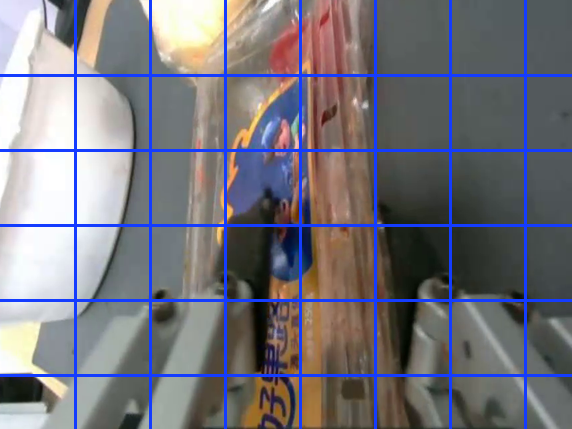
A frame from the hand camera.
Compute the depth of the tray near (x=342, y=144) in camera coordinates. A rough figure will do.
133mm.
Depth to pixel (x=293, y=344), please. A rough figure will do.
Pixel (x=293, y=344) sits about 121mm away.
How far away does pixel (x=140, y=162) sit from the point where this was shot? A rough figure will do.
Estimated at 299mm.
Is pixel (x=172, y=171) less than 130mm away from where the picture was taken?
No.
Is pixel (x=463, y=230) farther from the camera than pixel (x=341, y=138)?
No.
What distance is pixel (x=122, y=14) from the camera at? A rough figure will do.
Pixel (x=122, y=14) sits about 421mm away.
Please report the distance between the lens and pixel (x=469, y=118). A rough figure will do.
Estimated at 117mm.
